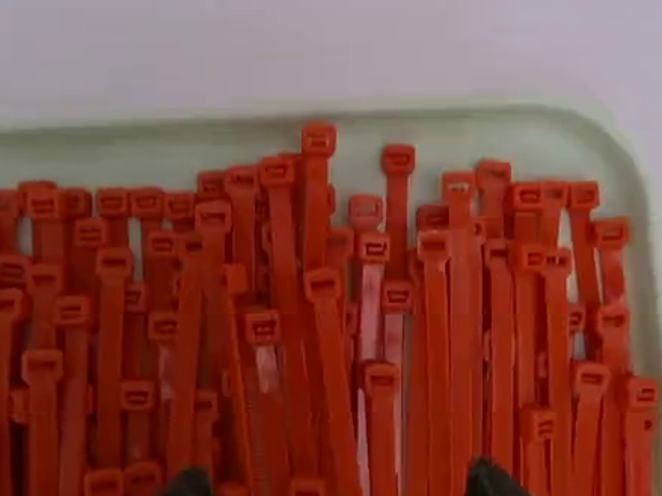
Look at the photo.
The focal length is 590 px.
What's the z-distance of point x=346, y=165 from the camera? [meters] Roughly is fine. 0.17 m.
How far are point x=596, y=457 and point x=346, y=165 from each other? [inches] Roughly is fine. 4 in.
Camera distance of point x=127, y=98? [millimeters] 176 mm.
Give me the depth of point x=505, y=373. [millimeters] 158 mm.
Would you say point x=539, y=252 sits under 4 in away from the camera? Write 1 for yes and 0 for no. 0
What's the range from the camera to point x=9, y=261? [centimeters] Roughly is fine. 16 cm.
